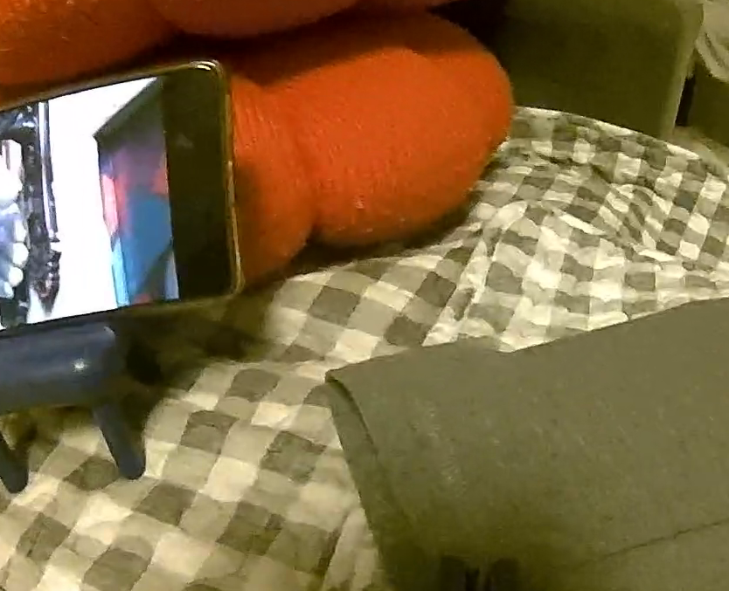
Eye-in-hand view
The estimated distance from the checked bedspread at <136, 559> to the point at <336, 575> is 68 millimetres.
When the point at <341, 250> and the checked bedspread at <136, 559> are compared by distance to the camera, the closer is the checked bedspread at <136, 559>.
The distance from the camera to the point at <559, 141> is 469 millimetres.
The distance from the camera to the point at <336, 575> comes out to 170 millimetres.
From the lens, the point at <354, 126> is about 292 millimetres away.
How much farther the point at <692, 121> is than the point at <346, 443> from the camera: 1212 millimetres.
